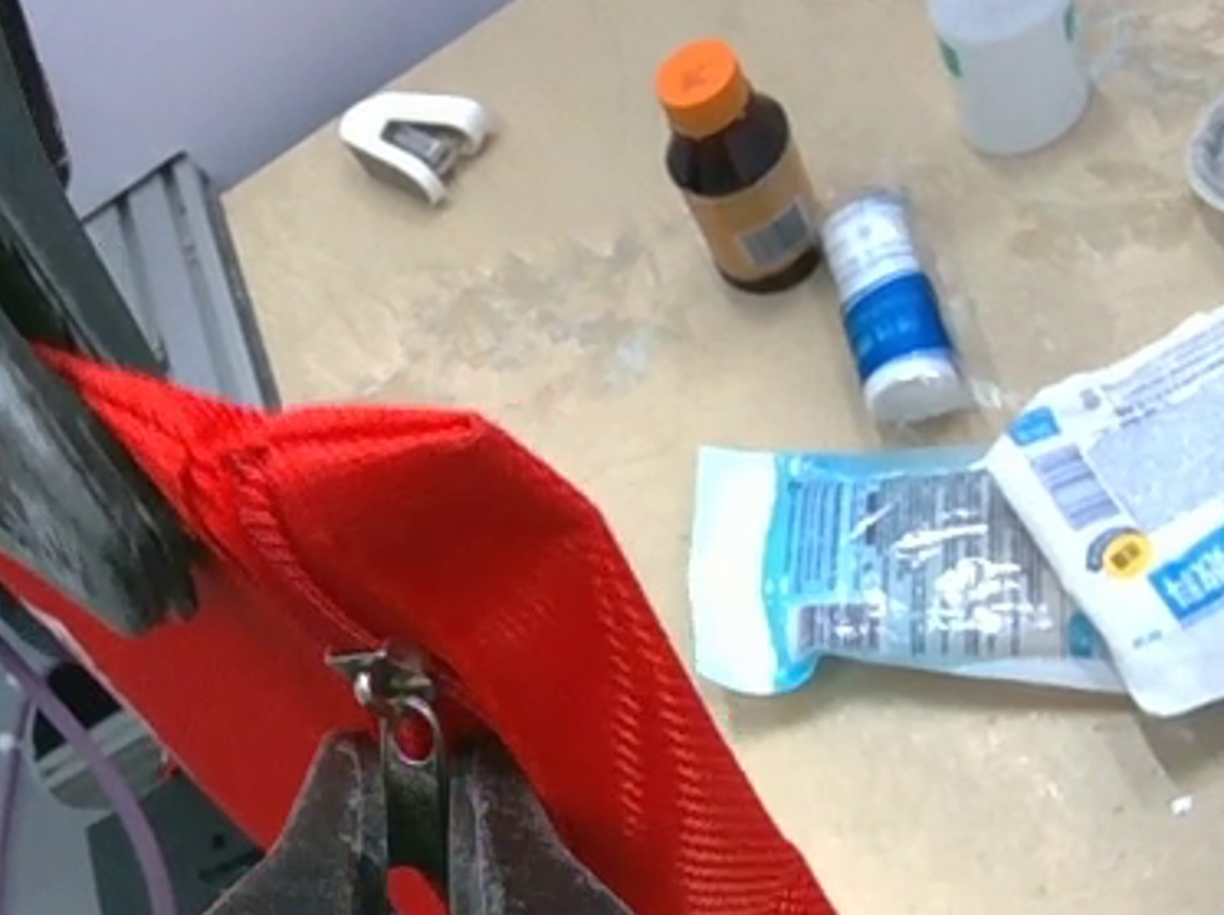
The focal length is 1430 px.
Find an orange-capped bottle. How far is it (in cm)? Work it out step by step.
Location: (736, 168)
Edges: (680, 185), (795, 144)
Apparent span = sqrt((795 - 680)**2 + (185 - 144)**2) = 122 px
Physical span ~ 4.1 cm
Depth = focal length * physical span / apparent span = 1430 * 4.1 / 122 = 48.1 cm
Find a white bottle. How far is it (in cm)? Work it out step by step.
Location: (999, 4)
Edges: (933, 20), (1070, 3)
Apparent span = sqrt((1070 - 933)**2 + (20 - 3)**2) = 138 px
Physical span ~ 4.3 cm
Depth = focal length * physical span / apparent span = 1430 * 4.3 / 138 = 44.6 cm
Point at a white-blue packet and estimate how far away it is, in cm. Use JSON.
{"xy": [861, 562], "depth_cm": 46.3}
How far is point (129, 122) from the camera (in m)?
0.728
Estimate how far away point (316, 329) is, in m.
0.657
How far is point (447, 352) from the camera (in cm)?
61.3
